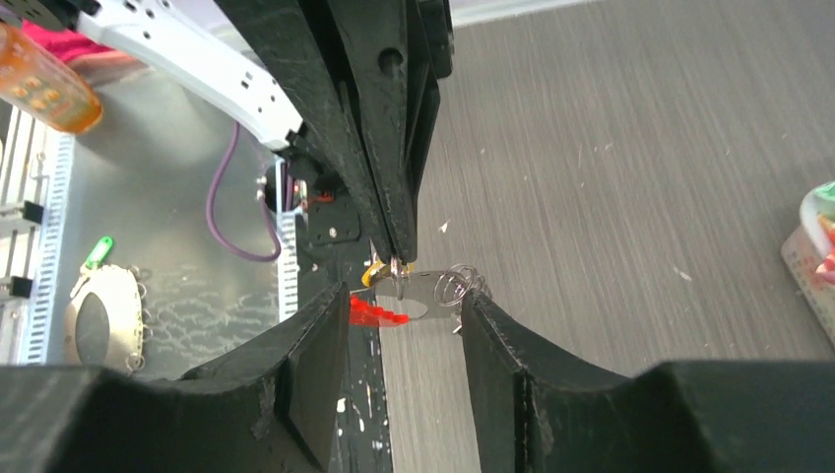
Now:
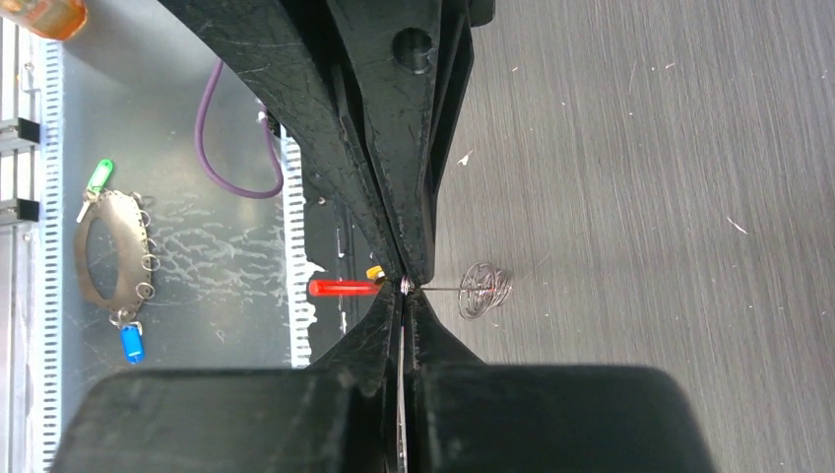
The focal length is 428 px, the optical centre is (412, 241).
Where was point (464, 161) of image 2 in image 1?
[443, 228]
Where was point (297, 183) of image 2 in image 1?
[292, 253]
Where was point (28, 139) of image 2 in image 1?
[30, 220]
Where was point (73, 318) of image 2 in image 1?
hidden
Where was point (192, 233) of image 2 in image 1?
[187, 302]
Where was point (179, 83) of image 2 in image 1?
[183, 167]
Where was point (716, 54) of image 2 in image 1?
[643, 137]
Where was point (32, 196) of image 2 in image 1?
[25, 274]
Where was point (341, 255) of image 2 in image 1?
hidden
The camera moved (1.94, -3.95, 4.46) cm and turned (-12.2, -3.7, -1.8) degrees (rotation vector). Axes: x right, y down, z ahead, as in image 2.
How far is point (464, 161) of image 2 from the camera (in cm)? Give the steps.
In image 1: (443, 228)
Lens distortion: small
Corrected for the turn = (443, 228) rotated by (12.2, 3.7, 1.8) degrees = (474, 136)
Shift in y = 136 - 161 = -25 px
Pixels from centre = 136 - 241 = -105 px
Depth = (focal length * move down - pixels from centre * move ahead) / shift = (428 * (-3.95) - (-105) * 4.46) / (-25) = (-1690.6 - (-468.3)) / (-25) = -1222.3 / (-25) = 48.9 cm
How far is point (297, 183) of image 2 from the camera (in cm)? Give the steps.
In image 1: (292, 253)
Lens distortion: small
Corrected for the turn = (292, 253) rotated by (12.2, 3.7, 1.8) degrees = (321, 158)
Shift in y = 158 - 183 = -25 px
Pixels from centre = 158 - 241 = -83 px
Depth = (focal length * move down - pixels from centre * move ahead) / shift = (428 * (-3.95) - (-83) * 4.46) / (-25) = (-1690.6 - (-370.18)) / (-25) = -1320.42 / (-25) = 52.8 cm
